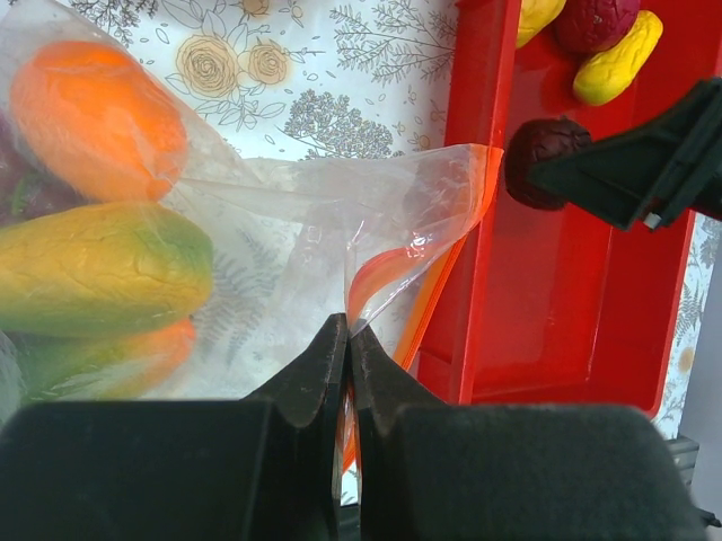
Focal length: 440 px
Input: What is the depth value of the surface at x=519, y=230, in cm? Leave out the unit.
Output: 43.4
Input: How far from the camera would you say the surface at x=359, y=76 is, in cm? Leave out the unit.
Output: 33.6
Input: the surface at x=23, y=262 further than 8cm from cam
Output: Yep.
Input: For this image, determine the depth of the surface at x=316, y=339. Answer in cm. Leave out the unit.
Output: 11.7
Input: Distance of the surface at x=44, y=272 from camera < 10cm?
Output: Nope.
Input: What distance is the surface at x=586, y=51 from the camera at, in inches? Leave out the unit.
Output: 15.8
